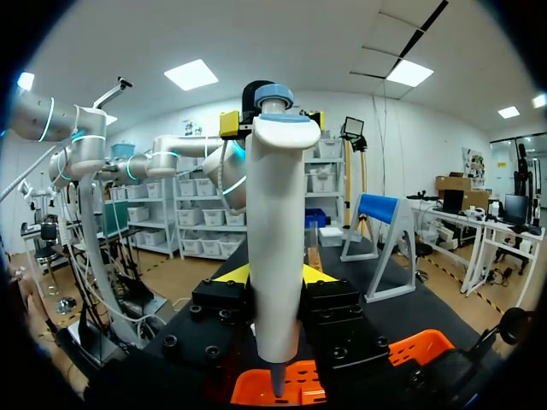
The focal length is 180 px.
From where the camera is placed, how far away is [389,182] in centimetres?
254.7

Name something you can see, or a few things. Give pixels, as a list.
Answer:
- white-and-blue pipette (275, 222)

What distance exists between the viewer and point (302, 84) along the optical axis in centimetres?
237.0

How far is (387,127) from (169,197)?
3821mm

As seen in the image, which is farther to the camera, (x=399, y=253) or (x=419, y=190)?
(x=419, y=190)

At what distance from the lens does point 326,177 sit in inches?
82.51

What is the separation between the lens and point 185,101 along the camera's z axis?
8.369 ft

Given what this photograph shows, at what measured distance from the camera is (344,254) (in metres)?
0.657

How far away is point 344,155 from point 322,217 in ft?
2.703

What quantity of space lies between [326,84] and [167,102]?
2727 mm

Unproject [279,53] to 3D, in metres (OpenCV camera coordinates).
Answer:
(0.031, -1.741, 1.627)

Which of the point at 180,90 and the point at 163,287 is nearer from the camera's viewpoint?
the point at 163,287

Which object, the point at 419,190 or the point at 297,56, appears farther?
the point at 419,190

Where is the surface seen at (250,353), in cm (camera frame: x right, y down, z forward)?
(-5.0, 29.0, 24.5)

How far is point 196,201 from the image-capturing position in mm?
2786

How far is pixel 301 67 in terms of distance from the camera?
76.25 inches

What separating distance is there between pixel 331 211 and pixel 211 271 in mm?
1924

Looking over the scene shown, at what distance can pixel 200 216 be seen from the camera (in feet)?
8.430
